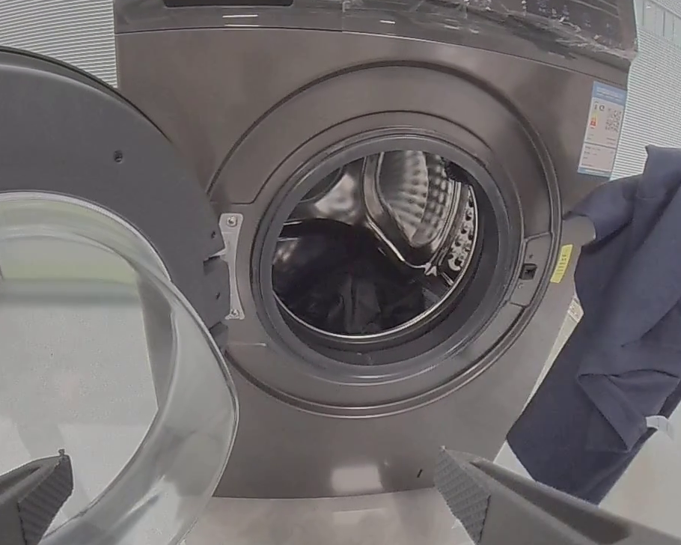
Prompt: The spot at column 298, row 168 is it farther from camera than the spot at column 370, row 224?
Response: no

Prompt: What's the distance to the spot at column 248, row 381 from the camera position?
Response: Somewhere near 48.1 cm.

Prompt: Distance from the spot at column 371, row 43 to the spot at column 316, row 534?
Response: I'd say 70.3 cm.

